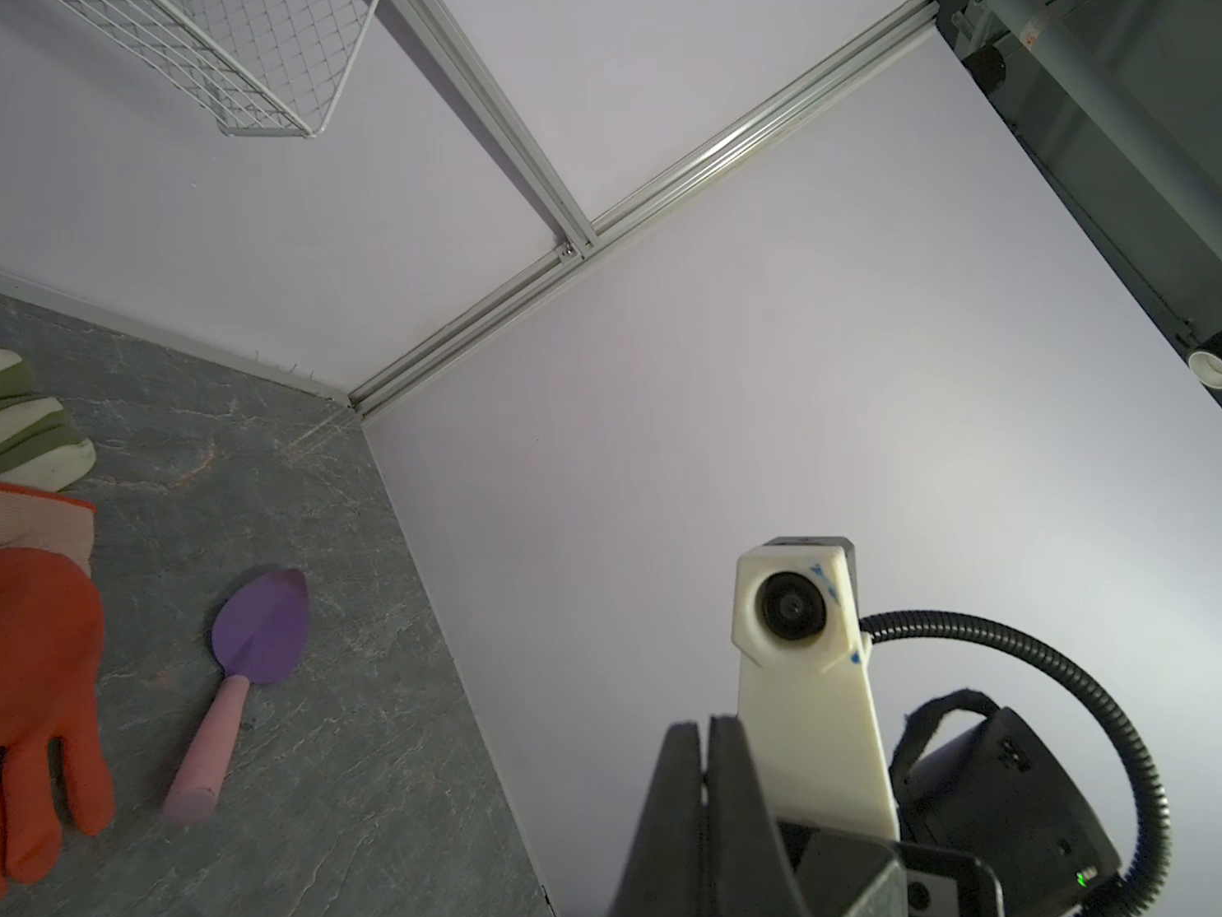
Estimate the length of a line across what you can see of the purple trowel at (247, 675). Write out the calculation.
Physical size: about 19.5 cm
Opposite edges: (209, 815), (276, 571)
Apparent size = sqrt((276 - 209)^2 + (815 - 571)^2) = 253 px
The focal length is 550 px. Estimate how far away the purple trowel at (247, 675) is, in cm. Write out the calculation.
Distance from the camera = focal length * physical size / apparent size = 550 * 19.5 / 253 = 42.4 cm
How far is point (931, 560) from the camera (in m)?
0.658
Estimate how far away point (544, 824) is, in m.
0.655
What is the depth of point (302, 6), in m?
0.405
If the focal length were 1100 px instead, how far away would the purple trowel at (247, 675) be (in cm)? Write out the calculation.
Distance from the camera = focal length * physical size / apparent size = 1100 * 19.5 / 253 = 84.8 cm
